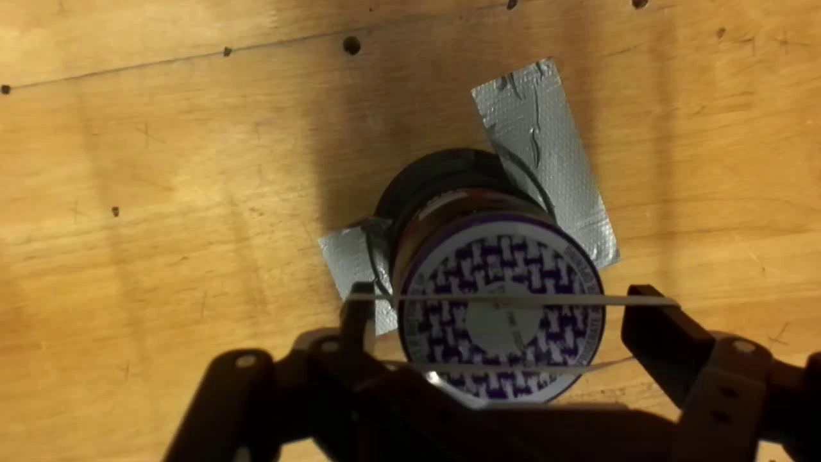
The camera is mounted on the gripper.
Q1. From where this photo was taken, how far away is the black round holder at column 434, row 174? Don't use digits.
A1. Twenty-six centimetres

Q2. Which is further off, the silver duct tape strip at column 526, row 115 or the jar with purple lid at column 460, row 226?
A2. The silver duct tape strip

